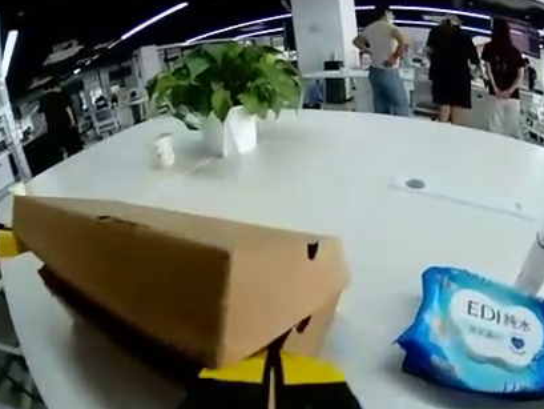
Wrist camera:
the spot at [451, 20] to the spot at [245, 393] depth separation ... 1.79 m.
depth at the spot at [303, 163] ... 0.61 m.
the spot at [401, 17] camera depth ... 4.78 m.
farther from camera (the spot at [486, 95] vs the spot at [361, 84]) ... The spot at [361, 84].
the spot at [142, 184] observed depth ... 0.64 m.
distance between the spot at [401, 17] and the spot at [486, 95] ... 4.30 m.
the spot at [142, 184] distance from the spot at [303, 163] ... 0.39 m.
